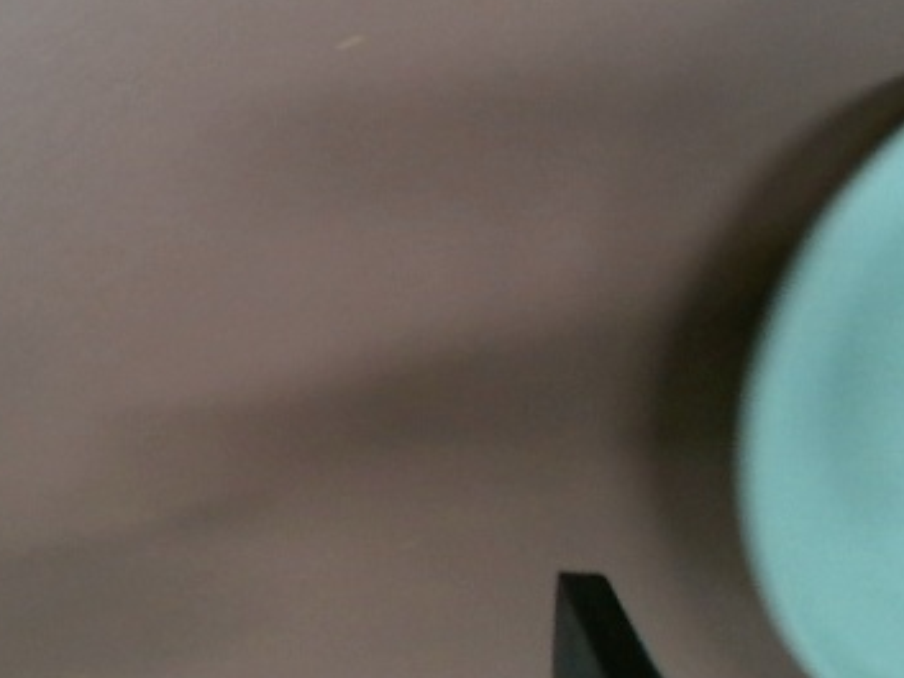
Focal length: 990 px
how far till the fingertips are even with the green plate at (895, 489)
[centimeters]
Answer: 8.6 cm
Must the end effector translate rightward to align with the green plate at (895, 489)?
Answer: yes
